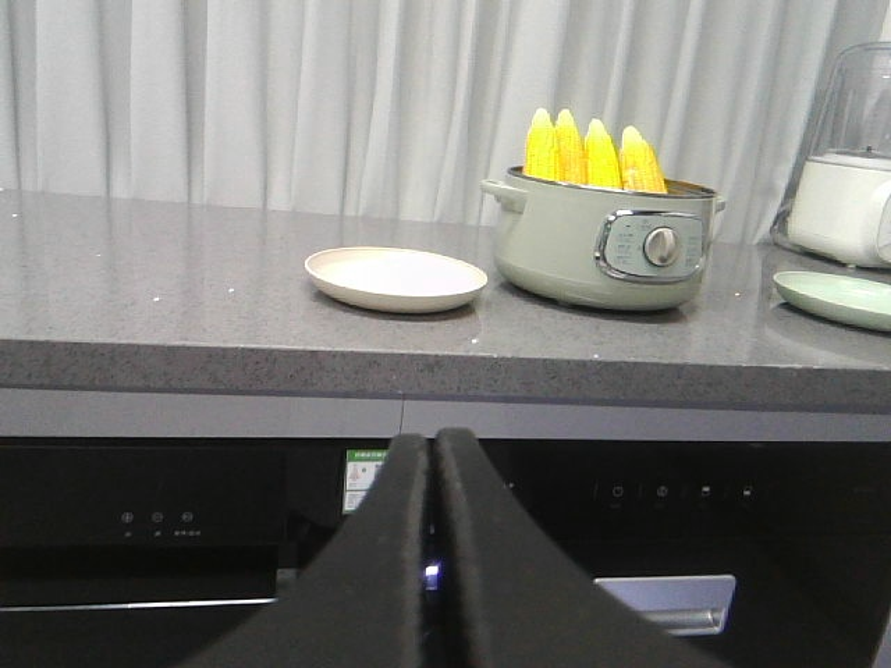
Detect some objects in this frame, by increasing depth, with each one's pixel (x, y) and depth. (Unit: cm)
- beige shallow bowl: [369, 277], 77.6 cm
- yellow corn cob: [540, 149], 82.2 cm
- yellow corn cob: [571, 167], 84.8 cm
- yellow corn cob: [639, 166], 84.9 cm
- yellow corn cob: [602, 162], 86.7 cm
- pale green plate: [852, 301], 89.0 cm
- white blender: [840, 208], 115.9 cm

